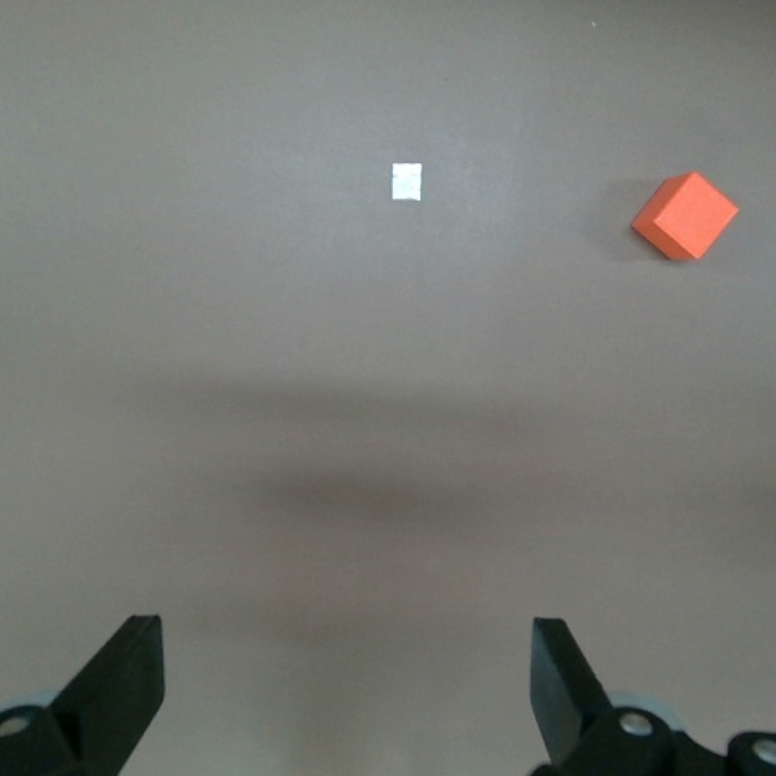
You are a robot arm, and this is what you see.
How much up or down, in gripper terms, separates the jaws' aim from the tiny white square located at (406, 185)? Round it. Up by 21 centimeters
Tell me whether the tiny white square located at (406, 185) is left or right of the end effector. Right
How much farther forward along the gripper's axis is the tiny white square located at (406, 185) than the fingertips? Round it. Roughly 38 centimeters
